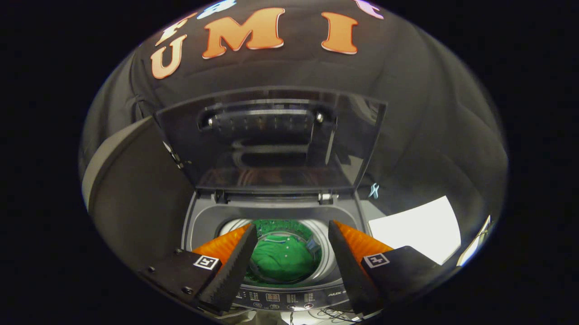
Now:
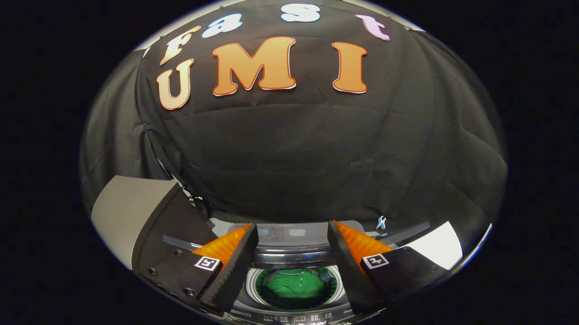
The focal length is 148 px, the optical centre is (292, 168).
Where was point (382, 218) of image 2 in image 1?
[375, 186]
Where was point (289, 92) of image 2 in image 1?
[276, 51]
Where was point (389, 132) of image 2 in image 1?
[382, 92]
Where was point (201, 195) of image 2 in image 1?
[190, 160]
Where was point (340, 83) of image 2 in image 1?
[329, 44]
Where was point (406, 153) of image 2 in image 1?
[400, 116]
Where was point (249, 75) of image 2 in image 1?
[238, 38]
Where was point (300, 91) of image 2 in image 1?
[288, 50]
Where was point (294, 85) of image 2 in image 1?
[281, 43]
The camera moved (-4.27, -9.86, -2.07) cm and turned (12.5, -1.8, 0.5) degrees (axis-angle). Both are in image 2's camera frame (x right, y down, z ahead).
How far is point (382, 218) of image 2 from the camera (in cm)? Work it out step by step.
In image 1: (375, 186)
Lens distortion: too large to triangulate
Depth by eye ≈ 102.2 cm
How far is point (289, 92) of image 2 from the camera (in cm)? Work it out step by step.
In image 1: (276, 51)
Lens distortion: too large to triangulate
Depth by eye ≈ 58.8 cm
